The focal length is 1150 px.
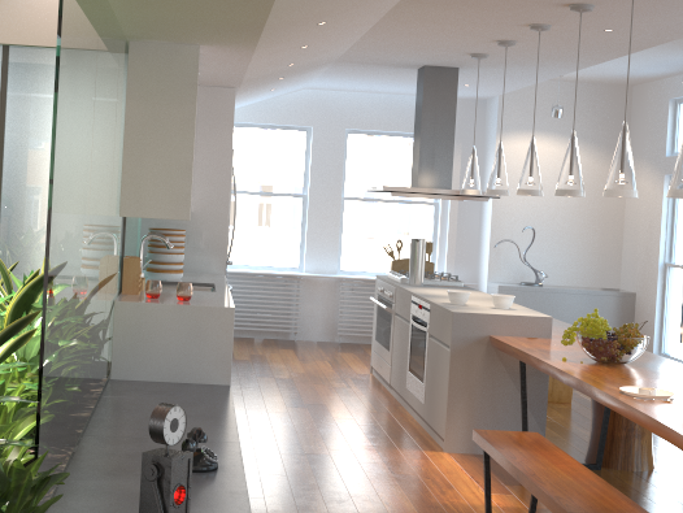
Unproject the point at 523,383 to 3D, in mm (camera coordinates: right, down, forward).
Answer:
(1025, 717, 6641)

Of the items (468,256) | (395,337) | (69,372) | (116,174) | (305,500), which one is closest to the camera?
(69,372)

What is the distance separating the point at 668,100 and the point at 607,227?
4.82ft

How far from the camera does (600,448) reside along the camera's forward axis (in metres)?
6.72

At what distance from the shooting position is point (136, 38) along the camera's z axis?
6.19 metres

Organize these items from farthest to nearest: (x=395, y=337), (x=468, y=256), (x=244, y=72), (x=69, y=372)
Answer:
1. (x=468, y=256)
2. (x=395, y=337)
3. (x=244, y=72)
4. (x=69, y=372)

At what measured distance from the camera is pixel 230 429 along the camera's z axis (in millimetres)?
5296

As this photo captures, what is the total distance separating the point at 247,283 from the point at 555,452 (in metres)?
6.62

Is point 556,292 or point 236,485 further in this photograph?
point 556,292

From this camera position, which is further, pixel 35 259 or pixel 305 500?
pixel 35 259

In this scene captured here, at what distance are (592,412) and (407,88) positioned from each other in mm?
4792

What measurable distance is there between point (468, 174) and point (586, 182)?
3.51 m

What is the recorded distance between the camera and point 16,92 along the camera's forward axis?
6.88m

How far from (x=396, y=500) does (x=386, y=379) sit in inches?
128

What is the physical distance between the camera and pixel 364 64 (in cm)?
911

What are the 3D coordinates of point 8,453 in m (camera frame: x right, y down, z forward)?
(-1.11, 0.66, 3.81)

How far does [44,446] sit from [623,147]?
3.00 m

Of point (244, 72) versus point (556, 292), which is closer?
point (244, 72)

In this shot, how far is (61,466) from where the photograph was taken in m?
4.19

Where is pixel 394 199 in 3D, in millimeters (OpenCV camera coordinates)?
(531, -585, 11802)

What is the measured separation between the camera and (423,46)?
7.87m

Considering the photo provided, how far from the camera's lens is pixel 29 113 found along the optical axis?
690 centimetres

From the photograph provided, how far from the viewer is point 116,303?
6376 mm
